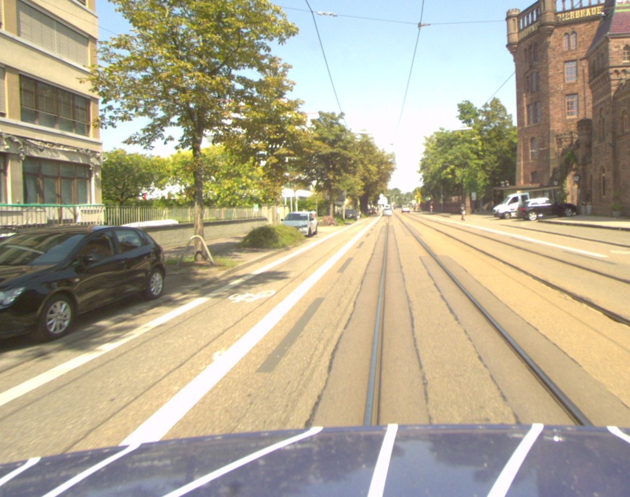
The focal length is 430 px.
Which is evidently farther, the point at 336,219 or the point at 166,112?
the point at 336,219

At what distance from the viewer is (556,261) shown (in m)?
11.2

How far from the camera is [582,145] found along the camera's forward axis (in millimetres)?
29917

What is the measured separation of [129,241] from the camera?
27.4 ft

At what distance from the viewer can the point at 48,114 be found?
2567 centimetres

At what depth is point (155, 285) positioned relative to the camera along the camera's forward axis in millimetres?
8932

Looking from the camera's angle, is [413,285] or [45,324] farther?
[413,285]

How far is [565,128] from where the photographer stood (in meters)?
38.6

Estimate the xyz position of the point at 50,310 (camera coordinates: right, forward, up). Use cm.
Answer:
(-326, 632, -74)

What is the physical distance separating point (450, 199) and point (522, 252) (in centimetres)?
6317

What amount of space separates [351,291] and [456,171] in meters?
66.0

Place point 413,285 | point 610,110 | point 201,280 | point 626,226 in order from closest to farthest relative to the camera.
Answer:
point 413,285 < point 201,280 < point 626,226 < point 610,110

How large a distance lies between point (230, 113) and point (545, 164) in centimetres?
3790

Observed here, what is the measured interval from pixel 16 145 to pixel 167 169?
20.7 meters

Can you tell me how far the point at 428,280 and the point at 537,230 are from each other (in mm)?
17497

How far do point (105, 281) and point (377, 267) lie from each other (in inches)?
253

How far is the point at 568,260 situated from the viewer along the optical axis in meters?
11.2

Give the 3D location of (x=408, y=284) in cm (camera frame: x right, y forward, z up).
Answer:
(209, 907, -76)

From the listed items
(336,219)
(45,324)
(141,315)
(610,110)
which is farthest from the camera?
(336,219)

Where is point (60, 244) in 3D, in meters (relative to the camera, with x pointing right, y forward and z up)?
(-3.70, 7.31, 0.11)

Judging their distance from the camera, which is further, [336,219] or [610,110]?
[336,219]

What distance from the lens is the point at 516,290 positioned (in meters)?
7.69

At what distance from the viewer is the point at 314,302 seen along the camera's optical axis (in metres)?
7.83
